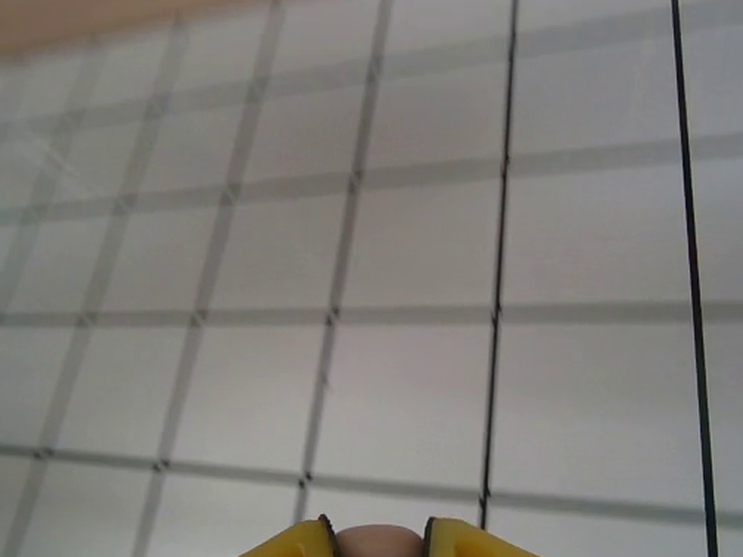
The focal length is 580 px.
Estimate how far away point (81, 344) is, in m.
0.419
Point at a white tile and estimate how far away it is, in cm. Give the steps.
Location: (597, 400)
Opposite edges: (496, 414), (696, 414)
Apparent span = 696 - 496 = 200 px
Actual span ≈ 9.3 cm
Depth = focal length * actual span / apparent span = 580 * 9.3 / 200 = 27.0 cm
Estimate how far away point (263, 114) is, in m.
0.446
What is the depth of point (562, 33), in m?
0.381
